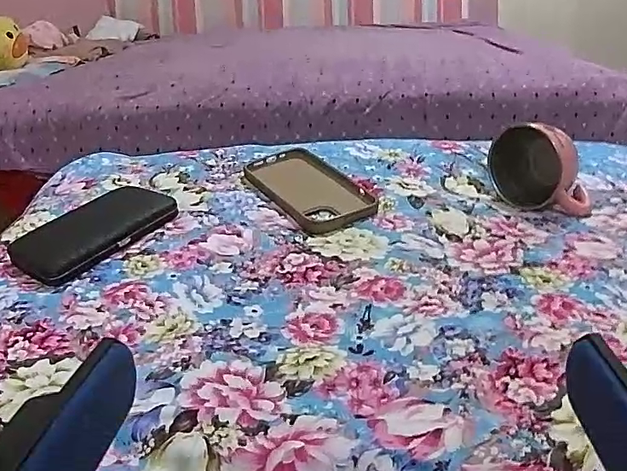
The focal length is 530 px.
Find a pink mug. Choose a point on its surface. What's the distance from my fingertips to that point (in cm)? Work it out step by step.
Where the fingertips would meet: pixel (346, 333), depth: about 13.1 cm
Pink mug: pixel (537, 167), depth: about 46.1 cm
Forward = object depth - fingertip depth = 46.1 - 13.1 = 33.0 cm
Right of the fingertips: about 17.3 cm
Down from the fingertips: about -6.0 cm
Distance = sqrt(forward^2 + right^2 + down^2) = sqrt(33.0^2 + 17.3^2 + (-6.0)^2) = 37.7 cm
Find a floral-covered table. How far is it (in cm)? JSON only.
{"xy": [348, 377], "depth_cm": 27.6}
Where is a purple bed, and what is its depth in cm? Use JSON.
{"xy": [280, 87], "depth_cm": 116.3}
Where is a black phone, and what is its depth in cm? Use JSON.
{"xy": [93, 234], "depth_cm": 41.1}
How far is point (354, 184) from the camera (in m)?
0.507
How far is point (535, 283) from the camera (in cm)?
35.9
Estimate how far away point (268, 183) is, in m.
0.527
